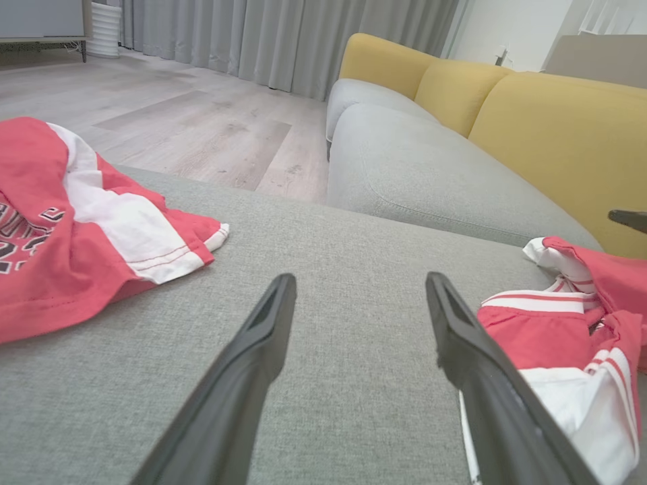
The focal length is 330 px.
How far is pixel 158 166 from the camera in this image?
124.5cm

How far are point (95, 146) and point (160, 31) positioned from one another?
2.53 m

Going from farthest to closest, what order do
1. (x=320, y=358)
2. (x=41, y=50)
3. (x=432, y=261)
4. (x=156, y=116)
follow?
(x=41, y=50), (x=156, y=116), (x=432, y=261), (x=320, y=358)

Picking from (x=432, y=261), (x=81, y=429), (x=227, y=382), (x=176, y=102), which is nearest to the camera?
(x=227, y=382)

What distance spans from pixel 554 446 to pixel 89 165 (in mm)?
358

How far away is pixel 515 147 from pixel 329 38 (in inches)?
103.49

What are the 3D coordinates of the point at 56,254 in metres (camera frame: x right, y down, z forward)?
(-0.138, 0.006, 0.181)

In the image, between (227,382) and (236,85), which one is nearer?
(227,382)

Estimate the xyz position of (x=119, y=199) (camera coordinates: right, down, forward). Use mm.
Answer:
(-141, -30, 243)

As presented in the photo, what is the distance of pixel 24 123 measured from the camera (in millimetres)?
288

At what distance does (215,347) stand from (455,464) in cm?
13.5

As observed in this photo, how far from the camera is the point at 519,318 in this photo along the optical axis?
21.6 centimetres

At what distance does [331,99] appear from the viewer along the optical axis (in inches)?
84.75

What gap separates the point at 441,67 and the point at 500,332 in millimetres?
2344

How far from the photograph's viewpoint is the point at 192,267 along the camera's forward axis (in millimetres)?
222

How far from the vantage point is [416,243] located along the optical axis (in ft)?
1.13

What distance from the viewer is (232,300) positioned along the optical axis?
212 mm

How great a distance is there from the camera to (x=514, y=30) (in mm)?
1878

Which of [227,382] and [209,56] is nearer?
[227,382]

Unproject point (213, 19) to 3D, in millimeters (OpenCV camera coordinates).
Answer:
(-980, -2014, 3112)

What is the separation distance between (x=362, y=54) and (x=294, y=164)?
1.41 meters

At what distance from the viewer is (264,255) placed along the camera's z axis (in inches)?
10.24
